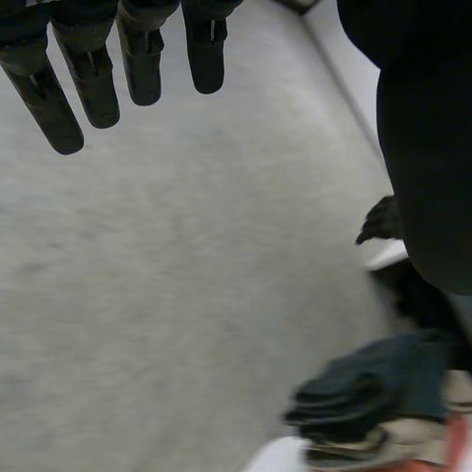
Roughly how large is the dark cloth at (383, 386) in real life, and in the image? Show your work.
Physical size ≈ 22.7 cm
Endpoints: (293, 408), (444, 373)
Size in pixels = √((444 - 293)² + (408 - 373)²) = 155 px
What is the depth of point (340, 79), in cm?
246.4
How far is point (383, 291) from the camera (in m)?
1.718
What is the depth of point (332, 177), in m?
1.840
